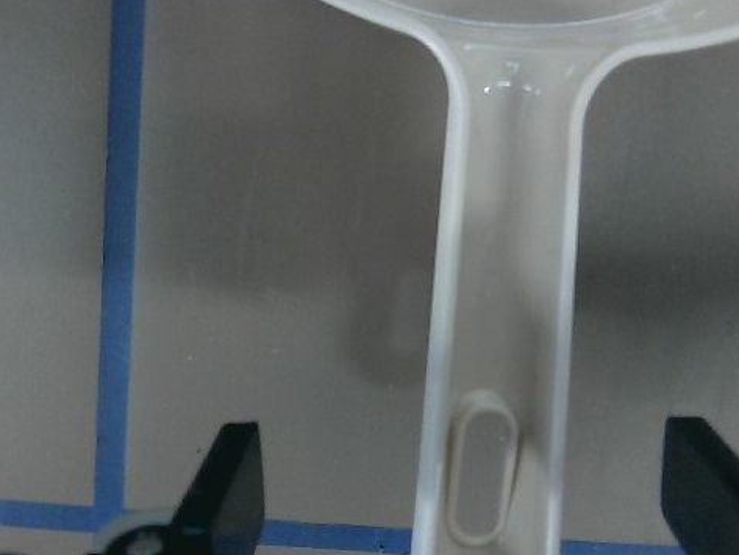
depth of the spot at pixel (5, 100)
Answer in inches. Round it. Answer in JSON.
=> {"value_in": 9}
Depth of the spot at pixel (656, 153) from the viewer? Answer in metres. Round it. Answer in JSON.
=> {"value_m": 0.23}
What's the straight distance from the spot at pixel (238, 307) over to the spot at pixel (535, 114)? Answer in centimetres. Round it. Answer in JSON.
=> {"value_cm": 11}
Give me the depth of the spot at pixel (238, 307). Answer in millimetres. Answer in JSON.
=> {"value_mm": 241}
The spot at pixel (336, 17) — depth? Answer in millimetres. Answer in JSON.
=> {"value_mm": 223}
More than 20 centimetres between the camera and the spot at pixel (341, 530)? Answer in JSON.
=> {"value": true}
